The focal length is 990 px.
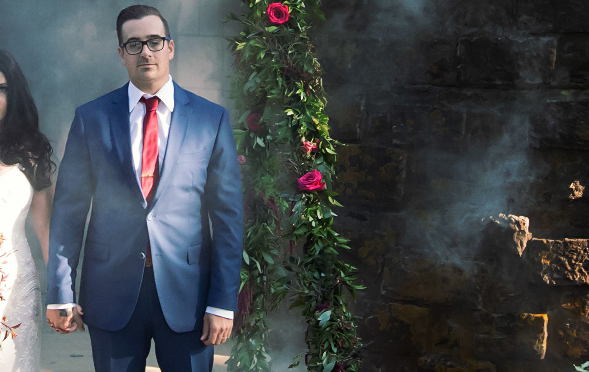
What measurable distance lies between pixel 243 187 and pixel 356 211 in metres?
0.57

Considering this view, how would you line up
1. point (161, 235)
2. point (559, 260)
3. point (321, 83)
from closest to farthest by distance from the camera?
point (161, 235) < point (321, 83) < point (559, 260)

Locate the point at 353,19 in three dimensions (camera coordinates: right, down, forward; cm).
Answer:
(24, -67, 402)

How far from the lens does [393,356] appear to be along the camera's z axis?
3.90 m

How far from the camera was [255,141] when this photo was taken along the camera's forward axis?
3.71 m

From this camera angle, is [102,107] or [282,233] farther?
[282,233]

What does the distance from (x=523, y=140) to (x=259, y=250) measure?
3.59 feet

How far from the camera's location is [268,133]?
3.70 metres

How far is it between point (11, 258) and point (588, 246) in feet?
6.93

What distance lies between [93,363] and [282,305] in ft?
3.09

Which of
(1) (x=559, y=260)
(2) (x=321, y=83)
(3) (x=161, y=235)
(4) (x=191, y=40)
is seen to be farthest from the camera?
(4) (x=191, y=40)

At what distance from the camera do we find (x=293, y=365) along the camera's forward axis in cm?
285

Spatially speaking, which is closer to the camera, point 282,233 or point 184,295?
point 184,295

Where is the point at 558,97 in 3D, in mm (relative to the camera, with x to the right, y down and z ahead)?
(1003, -335, 3780)

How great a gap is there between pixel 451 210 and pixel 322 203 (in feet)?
3.55

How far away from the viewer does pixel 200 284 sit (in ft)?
9.07

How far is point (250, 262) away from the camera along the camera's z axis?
3.69 m

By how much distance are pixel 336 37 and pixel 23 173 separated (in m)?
1.60

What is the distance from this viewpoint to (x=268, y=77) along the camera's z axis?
3.28 m

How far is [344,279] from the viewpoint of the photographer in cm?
290

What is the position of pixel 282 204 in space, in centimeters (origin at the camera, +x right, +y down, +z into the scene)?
(-4, 6, 330)

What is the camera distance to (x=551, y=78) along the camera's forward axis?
381 cm
